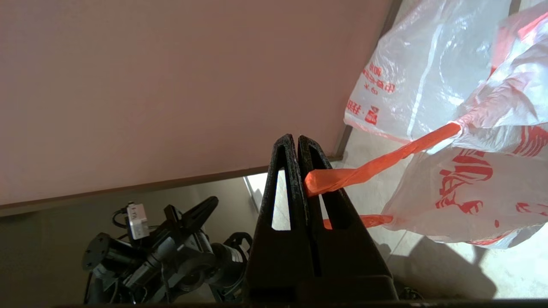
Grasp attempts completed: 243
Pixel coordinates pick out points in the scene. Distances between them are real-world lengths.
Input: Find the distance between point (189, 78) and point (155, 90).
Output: 7.0 centimeters
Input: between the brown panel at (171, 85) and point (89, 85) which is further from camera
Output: the brown panel at (171, 85)
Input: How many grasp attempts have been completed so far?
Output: So far, 243 grasp attempts have been completed.
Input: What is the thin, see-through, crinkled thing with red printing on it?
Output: It is a plastic bag.
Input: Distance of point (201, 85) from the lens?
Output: 57.1 centimeters
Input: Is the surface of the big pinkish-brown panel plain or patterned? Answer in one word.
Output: Plain
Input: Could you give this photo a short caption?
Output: A black gripper holds the orange handle of a plastic bag beside a large brown panel.
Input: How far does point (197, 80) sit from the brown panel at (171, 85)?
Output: 5.2 centimeters
